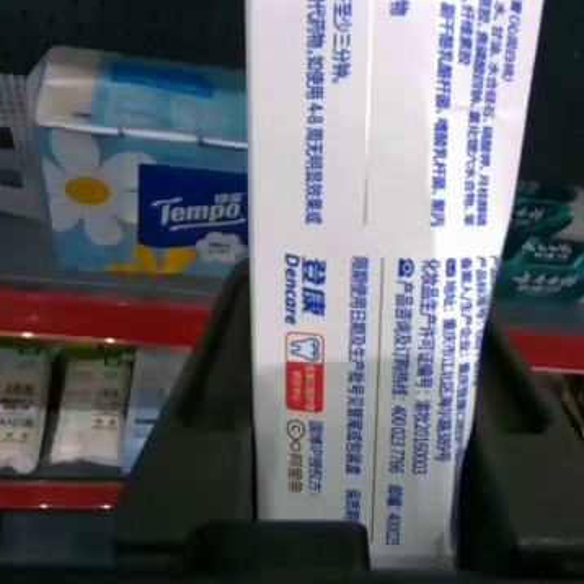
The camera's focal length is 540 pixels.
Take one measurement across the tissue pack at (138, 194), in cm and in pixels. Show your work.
True span: about 16.0 cm
Edge pixels: (138, 57), (138, 271)
Span in pixels = 271 - 57 = 214 px
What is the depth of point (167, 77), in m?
0.39
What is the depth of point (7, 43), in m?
0.57
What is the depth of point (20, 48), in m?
0.57
